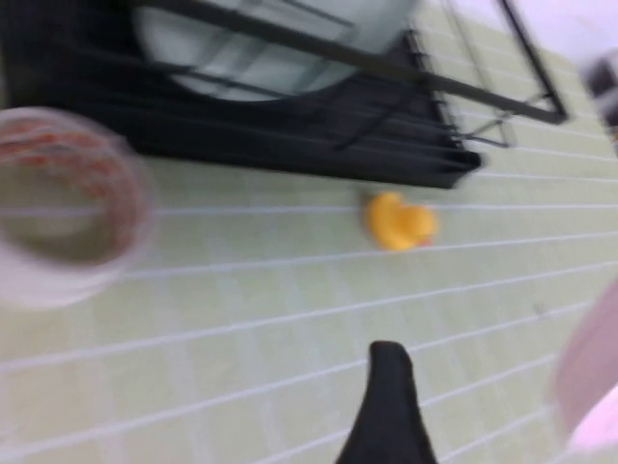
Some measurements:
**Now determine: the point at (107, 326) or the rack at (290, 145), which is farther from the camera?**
The rack at (290, 145)

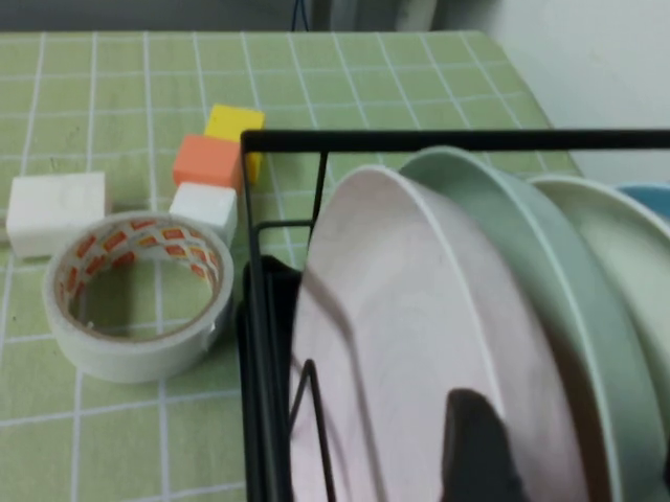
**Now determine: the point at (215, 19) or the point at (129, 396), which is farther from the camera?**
The point at (215, 19)

